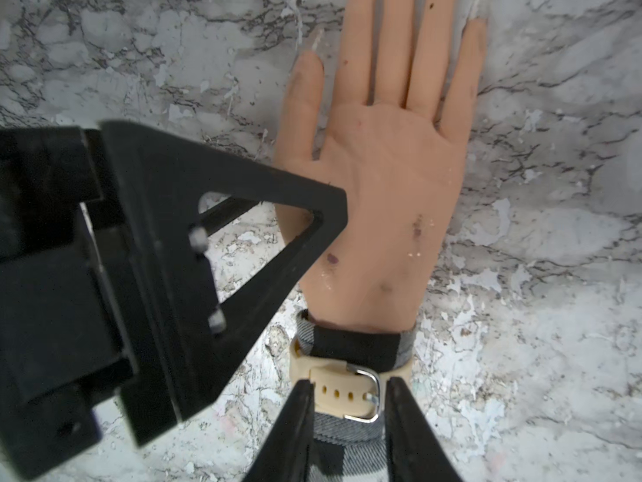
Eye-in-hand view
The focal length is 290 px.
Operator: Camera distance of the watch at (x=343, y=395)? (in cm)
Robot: Approximately 12 cm.
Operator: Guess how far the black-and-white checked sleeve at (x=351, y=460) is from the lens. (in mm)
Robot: Looks like 120 mm.
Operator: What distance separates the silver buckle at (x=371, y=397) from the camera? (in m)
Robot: Approximately 0.11 m.
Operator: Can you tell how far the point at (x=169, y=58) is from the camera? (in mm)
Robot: I'd estimate 185 mm.
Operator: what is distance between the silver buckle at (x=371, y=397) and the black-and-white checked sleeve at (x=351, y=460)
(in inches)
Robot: Close to 1 in.
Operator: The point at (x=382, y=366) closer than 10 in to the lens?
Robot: yes
